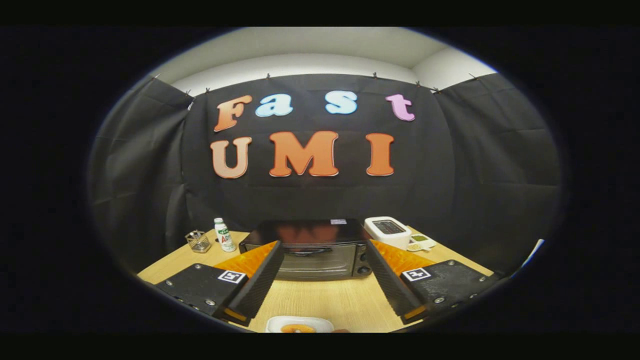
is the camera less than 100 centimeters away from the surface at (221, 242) Yes
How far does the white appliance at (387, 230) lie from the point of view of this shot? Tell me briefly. Roughly 49.4 centimeters from the viewpoint.
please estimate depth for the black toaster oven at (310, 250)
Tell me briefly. 35.6 centimeters.
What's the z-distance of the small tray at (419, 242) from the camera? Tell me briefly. It's 60.2 centimeters away.
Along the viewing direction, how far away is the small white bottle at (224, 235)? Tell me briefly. 54.0 centimeters.
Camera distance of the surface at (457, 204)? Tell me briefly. About 83.9 centimeters from the camera.
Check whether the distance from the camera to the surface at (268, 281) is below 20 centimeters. Yes
